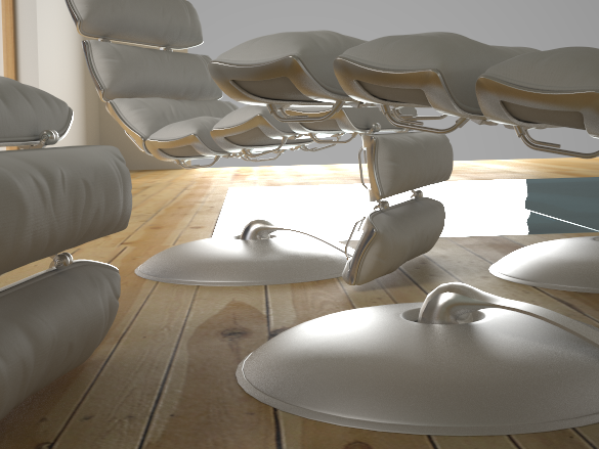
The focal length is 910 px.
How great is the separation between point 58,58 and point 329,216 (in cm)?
330

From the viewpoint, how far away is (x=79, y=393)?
1.14 metres

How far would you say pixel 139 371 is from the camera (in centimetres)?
123

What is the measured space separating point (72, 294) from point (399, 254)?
84cm

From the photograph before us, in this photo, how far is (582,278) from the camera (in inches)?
67.8

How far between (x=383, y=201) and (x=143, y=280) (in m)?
0.54

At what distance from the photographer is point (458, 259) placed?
2142 mm

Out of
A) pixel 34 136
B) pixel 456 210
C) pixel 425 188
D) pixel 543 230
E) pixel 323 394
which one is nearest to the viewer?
pixel 323 394

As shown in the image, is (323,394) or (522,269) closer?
(323,394)

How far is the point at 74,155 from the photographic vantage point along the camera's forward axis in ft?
3.59

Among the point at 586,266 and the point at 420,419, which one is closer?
the point at 420,419

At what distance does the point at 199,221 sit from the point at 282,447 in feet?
7.48

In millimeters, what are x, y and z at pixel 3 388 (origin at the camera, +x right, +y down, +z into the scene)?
(-287, 158, 898)

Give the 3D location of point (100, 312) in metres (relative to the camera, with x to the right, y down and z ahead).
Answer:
(-0.25, 0.11, 1.18)

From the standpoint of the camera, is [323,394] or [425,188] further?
[425,188]

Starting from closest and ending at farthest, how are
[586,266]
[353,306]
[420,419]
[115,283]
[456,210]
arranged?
[420,419] → [115,283] → [353,306] → [586,266] → [456,210]

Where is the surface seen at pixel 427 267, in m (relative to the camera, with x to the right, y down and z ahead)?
(0.28, 0.09, 2.03)

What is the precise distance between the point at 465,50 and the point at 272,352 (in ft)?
1.52

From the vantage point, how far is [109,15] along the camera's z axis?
199 centimetres

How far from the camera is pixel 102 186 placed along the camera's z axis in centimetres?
111

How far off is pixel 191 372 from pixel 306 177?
4545mm

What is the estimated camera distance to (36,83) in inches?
209

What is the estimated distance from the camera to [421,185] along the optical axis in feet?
6.41
